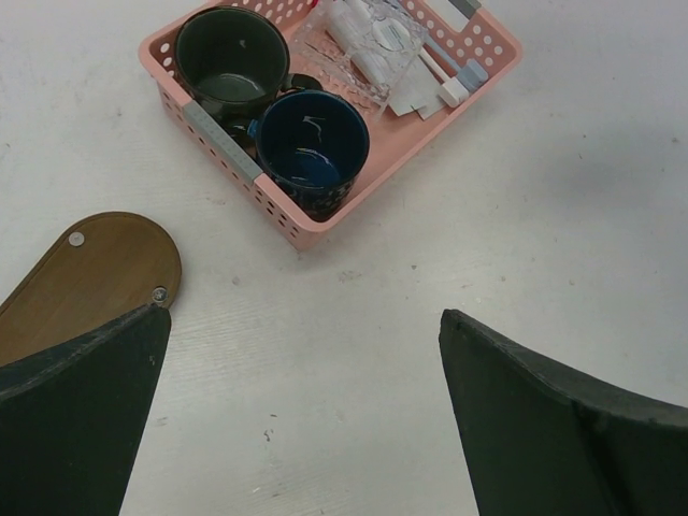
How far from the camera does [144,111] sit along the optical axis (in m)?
0.425

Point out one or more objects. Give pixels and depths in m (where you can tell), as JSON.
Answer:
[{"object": "pink basket", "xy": [296, 228]}, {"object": "tray", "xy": [74, 285], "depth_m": 0.339}]

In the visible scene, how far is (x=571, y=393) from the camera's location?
81mm

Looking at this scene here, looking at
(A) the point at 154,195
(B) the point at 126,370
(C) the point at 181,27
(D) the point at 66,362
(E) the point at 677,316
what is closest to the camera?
(D) the point at 66,362

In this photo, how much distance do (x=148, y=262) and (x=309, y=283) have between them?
0.448 ft

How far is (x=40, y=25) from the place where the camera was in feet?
1.391

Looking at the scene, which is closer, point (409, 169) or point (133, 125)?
point (133, 125)

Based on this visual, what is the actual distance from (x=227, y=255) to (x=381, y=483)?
0.757 ft

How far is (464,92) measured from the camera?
49.7 cm

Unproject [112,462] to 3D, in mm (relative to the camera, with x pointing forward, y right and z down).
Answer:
(107, -56, 49)

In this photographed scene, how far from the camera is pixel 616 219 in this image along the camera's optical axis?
1.733 ft

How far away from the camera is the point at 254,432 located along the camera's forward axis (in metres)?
0.366

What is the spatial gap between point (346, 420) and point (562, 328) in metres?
0.237

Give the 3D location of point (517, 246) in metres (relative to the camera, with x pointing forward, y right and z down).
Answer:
(0.484, 0.176, -0.011)

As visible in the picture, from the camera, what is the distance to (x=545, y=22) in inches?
23.59

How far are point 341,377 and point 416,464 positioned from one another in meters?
0.096

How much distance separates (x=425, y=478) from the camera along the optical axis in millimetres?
390

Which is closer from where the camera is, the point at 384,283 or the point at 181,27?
the point at 181,27
